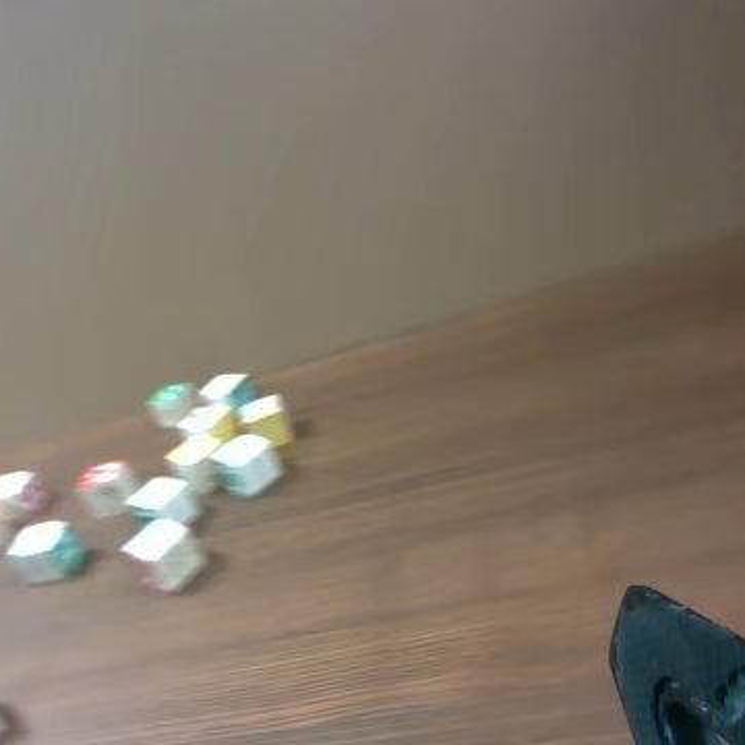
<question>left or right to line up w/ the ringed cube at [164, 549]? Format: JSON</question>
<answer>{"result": "left"}</answer>
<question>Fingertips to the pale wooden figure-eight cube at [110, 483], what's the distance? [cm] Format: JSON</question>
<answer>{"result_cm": 43.7}</answer>
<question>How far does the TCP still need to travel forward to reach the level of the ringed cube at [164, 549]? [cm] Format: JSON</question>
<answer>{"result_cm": 25.0}</answer>
